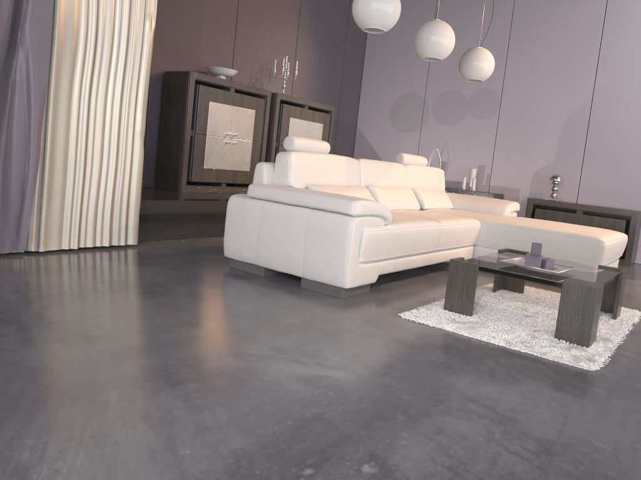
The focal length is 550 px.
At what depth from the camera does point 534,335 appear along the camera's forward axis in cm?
261

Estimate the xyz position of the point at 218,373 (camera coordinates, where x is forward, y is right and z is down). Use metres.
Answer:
(1.78, -0.33, 0.52)

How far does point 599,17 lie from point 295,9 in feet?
11.0

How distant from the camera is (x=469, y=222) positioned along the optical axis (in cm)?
412

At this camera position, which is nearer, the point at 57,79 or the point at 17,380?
the point at 17,380

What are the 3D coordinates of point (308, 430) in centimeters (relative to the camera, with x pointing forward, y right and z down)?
(147, -3, 58)

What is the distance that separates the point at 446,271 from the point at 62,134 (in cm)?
274

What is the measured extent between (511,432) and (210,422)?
852mm

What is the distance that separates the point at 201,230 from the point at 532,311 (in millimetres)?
2552

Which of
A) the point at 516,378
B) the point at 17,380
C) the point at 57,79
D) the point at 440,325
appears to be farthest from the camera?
the point at 57,79

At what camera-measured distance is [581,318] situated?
2492mm

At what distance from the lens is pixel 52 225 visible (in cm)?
327

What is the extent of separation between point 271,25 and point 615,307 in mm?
4603

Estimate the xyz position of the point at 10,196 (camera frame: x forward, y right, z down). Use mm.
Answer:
(2955, -1653, -86)

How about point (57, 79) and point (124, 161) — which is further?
point (124, 161)

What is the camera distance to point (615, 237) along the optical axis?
13.6 ft

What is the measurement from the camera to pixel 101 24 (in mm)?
3353

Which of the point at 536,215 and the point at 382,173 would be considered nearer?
the point at 382,173

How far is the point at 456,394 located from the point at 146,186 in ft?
13.1

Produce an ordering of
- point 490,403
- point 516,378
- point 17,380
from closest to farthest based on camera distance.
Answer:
point 17,380
point 490,403
point 516,378

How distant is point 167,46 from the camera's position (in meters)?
5.11

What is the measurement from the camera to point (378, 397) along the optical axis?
1730 millimetres

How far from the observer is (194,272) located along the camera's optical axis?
10.5 ft
